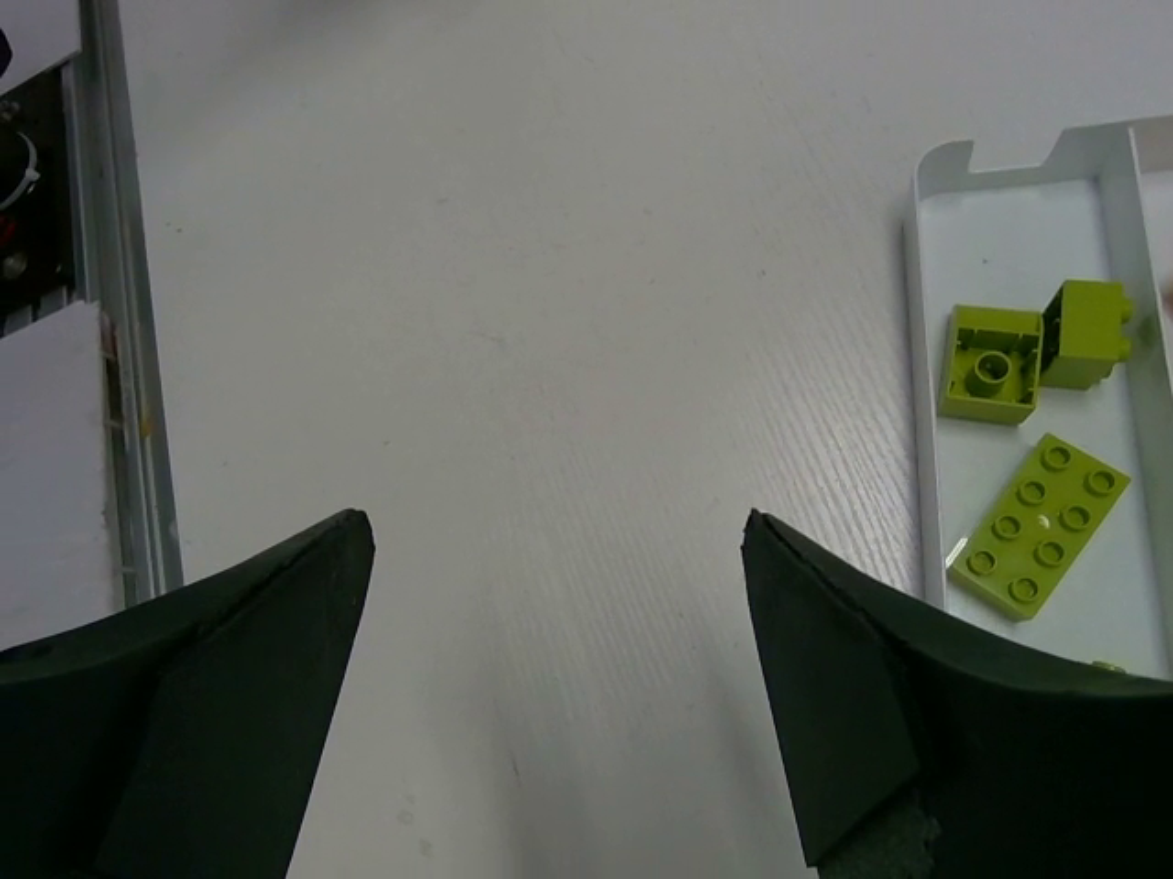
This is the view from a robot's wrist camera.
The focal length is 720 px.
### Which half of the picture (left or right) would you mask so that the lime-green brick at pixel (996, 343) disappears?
right

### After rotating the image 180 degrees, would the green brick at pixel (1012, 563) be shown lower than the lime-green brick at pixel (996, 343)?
no

